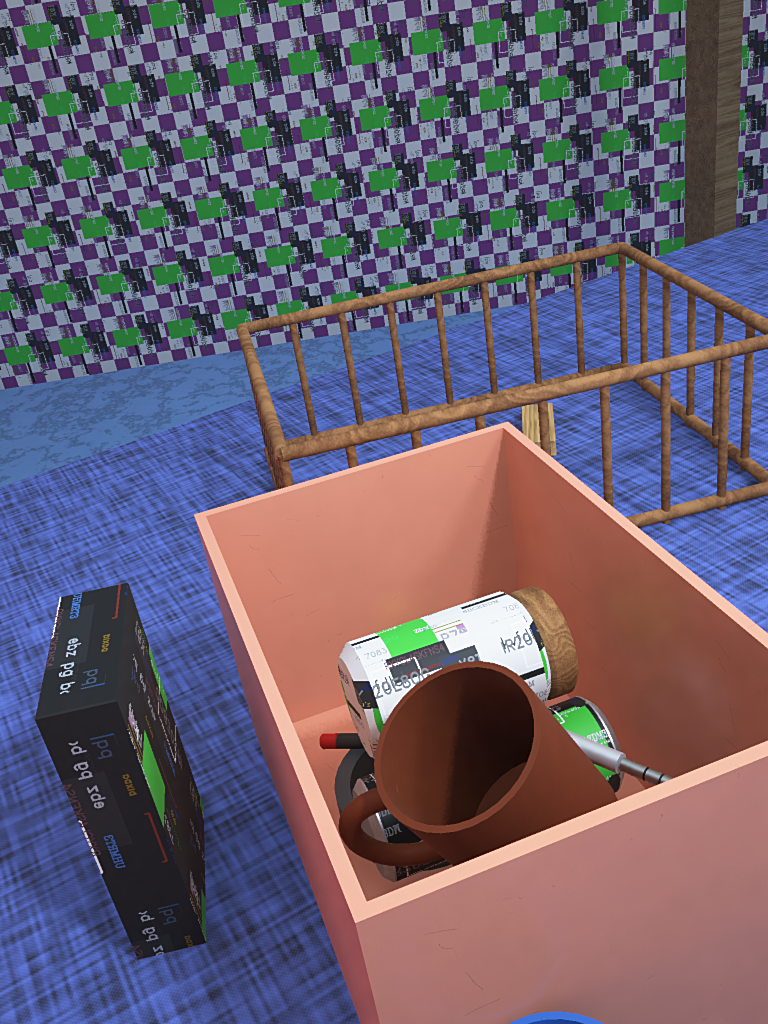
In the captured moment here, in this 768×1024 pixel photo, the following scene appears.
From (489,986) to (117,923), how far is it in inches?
10.38

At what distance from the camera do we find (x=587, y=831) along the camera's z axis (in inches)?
13.22

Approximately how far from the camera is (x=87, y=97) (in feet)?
10.090

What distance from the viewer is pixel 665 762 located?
1.722 ft

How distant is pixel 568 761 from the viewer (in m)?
0.401

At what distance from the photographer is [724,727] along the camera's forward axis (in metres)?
0.453

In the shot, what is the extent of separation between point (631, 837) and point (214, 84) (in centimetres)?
315.8

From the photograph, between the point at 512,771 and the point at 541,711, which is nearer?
the point at 541,711

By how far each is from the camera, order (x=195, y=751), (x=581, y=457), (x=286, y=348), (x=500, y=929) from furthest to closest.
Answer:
(x=286, y=348) → (x=581, y=457) → (x=195, y=751) → (x=500, y=929)

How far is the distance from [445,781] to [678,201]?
10.794 ft

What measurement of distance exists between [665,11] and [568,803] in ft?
10.678

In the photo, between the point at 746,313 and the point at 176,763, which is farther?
the point at 746,313

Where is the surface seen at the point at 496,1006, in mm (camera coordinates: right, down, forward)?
(41, 182, 363)

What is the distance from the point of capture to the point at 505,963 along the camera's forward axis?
0.353m

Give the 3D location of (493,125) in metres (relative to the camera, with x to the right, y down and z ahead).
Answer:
(0.355, -1.255, 3.202)

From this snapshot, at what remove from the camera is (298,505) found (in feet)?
1.907

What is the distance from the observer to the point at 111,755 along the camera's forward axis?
17.62 inches
